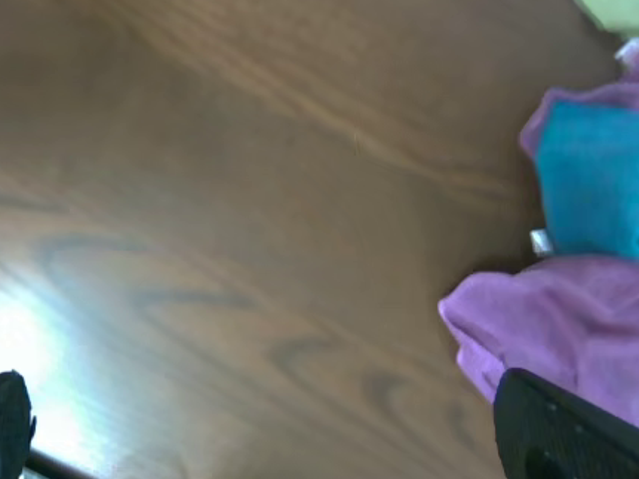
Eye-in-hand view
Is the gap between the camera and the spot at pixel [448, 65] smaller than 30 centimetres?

Nope.

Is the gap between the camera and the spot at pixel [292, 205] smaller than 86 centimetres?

Yep.

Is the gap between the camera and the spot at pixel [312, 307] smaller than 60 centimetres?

Yep.

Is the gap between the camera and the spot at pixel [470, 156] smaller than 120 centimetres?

Yep.

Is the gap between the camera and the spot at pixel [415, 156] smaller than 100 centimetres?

Yep.

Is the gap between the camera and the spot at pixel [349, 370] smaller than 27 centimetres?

Nope.

